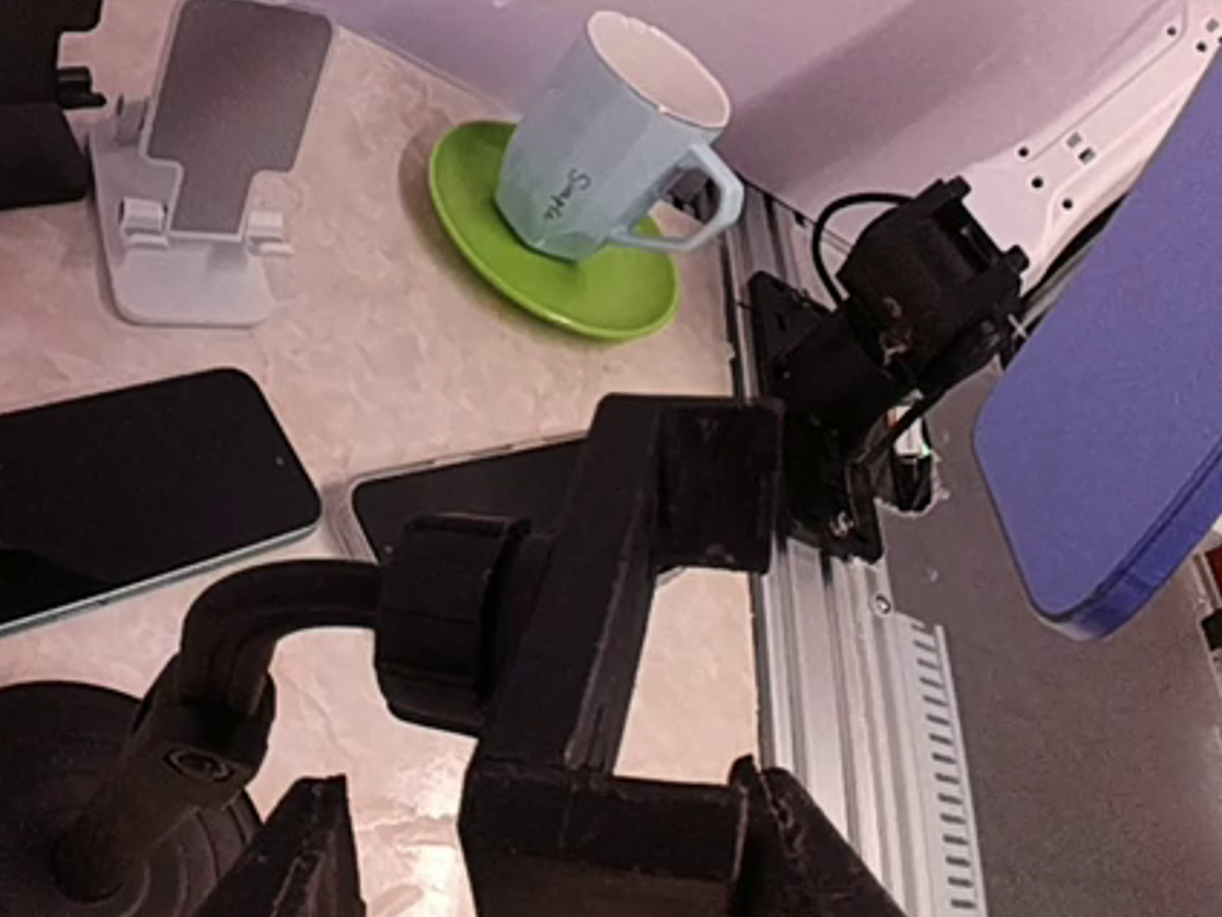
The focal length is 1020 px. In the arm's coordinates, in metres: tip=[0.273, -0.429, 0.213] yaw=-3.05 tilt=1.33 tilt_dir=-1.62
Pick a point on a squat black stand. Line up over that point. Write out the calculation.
Squat black stand: at (10, 24)
Where the gripper would land: (540, 817)
Offset right in the image ~ -0.145 m
Offset up in the image ~ 0.287 m
Image right, in the arm's axes = (cos(yaw), sin(yaw)) = (cos(-3.05), sin(-3.05)) = (-0.996, -0.091)
Image up, in the arm's axes = (-sin(yaw), cos(yaw)) = (0.091, -0.996)
Move = offset right * image right + offset up * image up = -0.145 * (-0.996, -0.091) + 0.287 * (0.091, -0.996) = (0.171, -0.273) m
New position = tip + move = (0.273, -0.429) + (0.171, -0.273) = (0.444, -0.702) m
Distance to move = sqrt(0.171**2 + (-0.273)**2) = 0.322 m
Lined up to begin with (within 0.02 m)? 0.322 >= 0.02, so no
